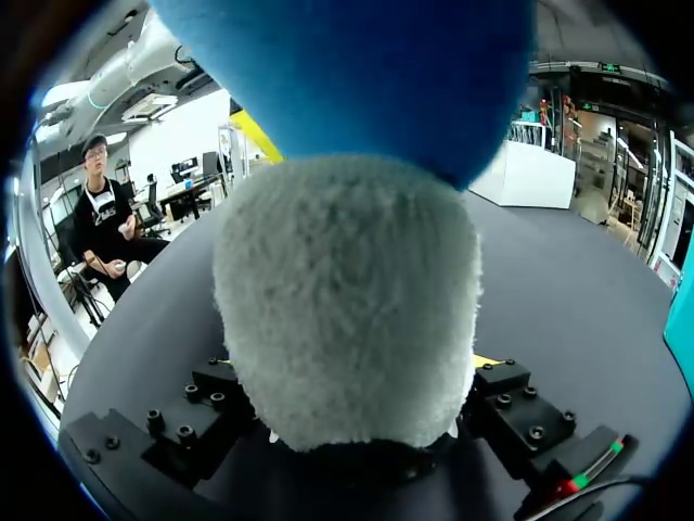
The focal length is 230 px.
Question: Is the shoe near x=347, y=305 nearer the camera than point x=528, y=358, or is it the reverse? Answer in JSON.
Answer: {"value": "shoe near x=347, y=305"}

Question: Compare point x=542, y=204 with point x=204, y=315: which one is closer to the camera? Answer in JSON.
Answer: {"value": "point x=204, y=315"}

Question: What distance is point x=497, y=319 from the camera at in centimeters? Answer in JSON.
Answer: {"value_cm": 15.4}

Question: Compared with point x=445, y=294, is point x=202, y=151 closer to the camera? Answer in JSON.
Answer: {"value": false}

Question: From this vantage point, how far off is point x=197, y=417 in centimeters? Answer in JSON.
Answer: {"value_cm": 4.3}

Question: If you stretched a string from the shoe near x=347, y=305 straight to point x=497, y=319, how long would it be in centimeters? Answer in JSON.
Answer: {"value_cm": 16.0}

